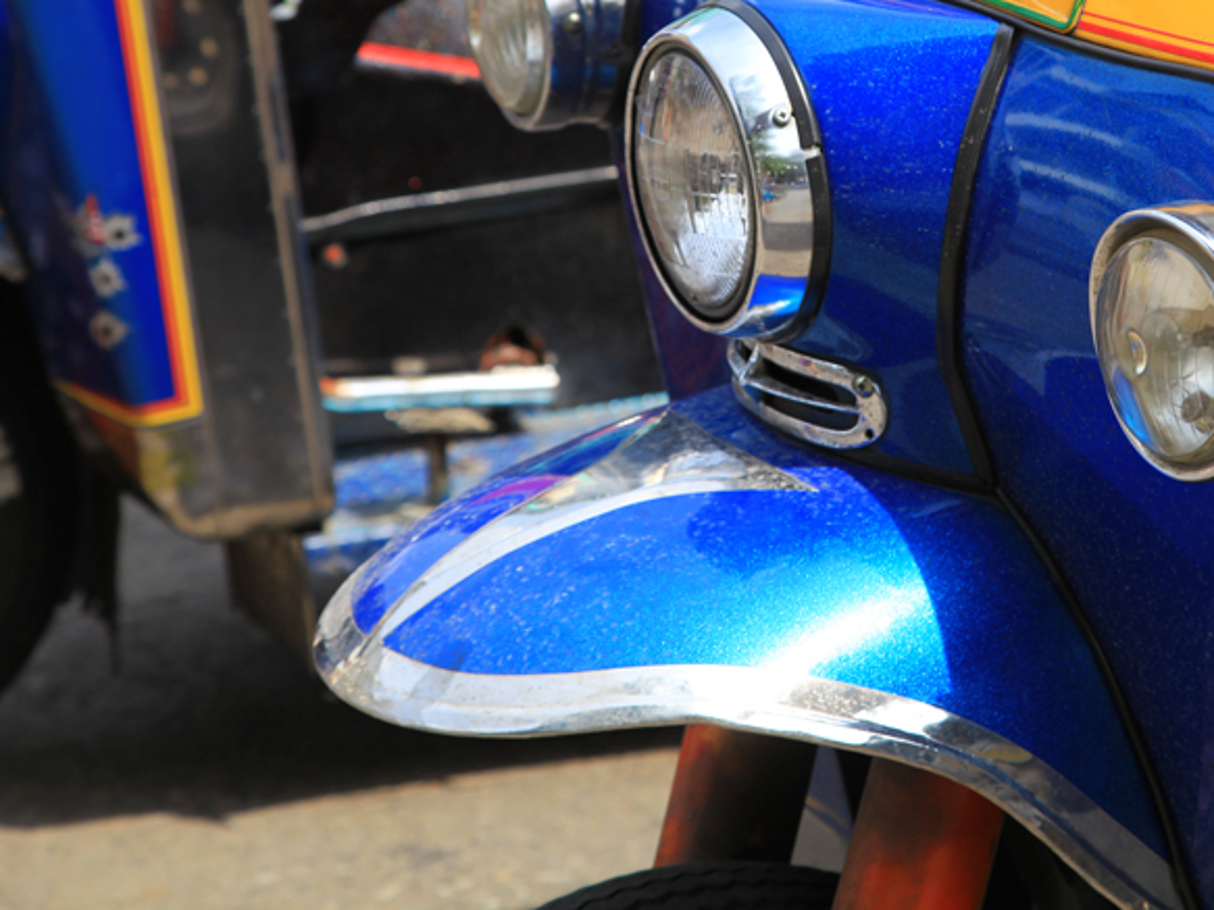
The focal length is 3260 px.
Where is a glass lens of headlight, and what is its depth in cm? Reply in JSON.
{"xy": [692, 182], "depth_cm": 191.9}
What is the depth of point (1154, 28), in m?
1.77
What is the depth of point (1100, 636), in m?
1.86
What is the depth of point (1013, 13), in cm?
185.4
